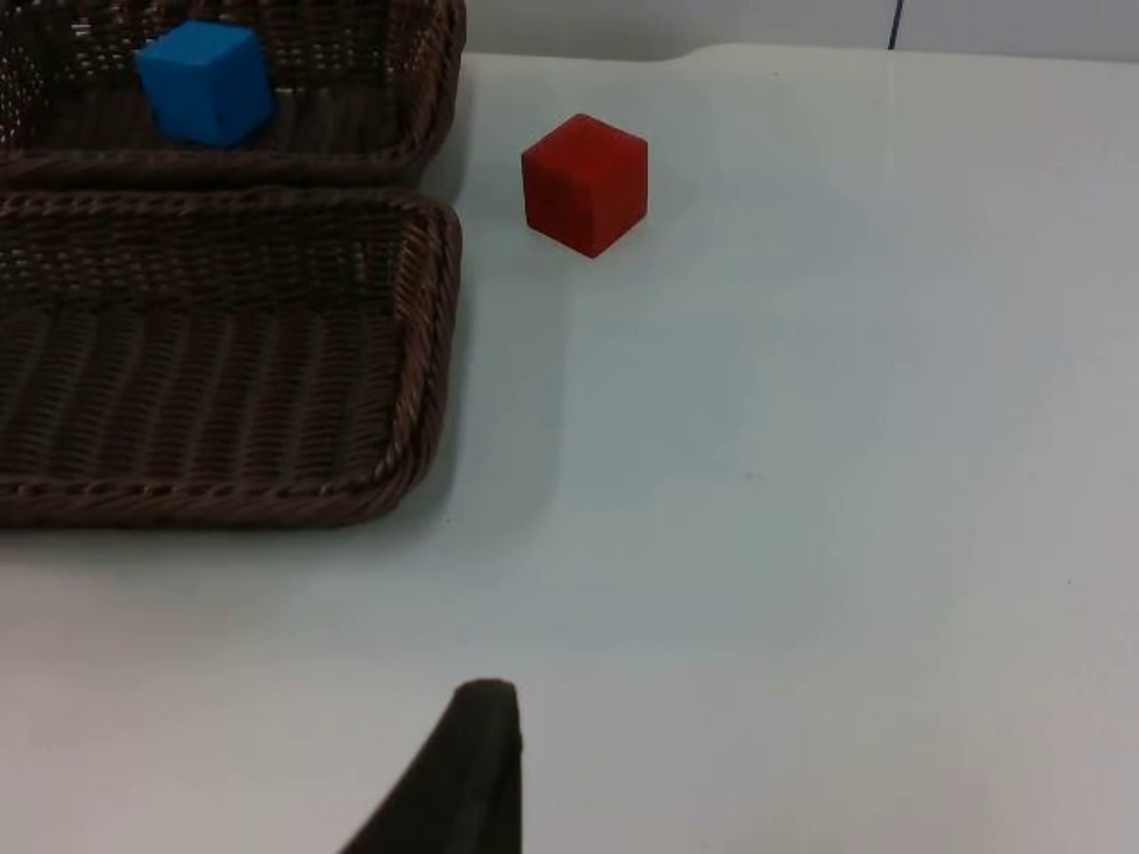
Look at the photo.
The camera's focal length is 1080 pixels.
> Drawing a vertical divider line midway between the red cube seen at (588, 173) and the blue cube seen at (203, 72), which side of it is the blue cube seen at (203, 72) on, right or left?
left
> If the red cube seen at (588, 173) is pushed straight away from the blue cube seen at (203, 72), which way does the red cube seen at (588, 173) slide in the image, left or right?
right
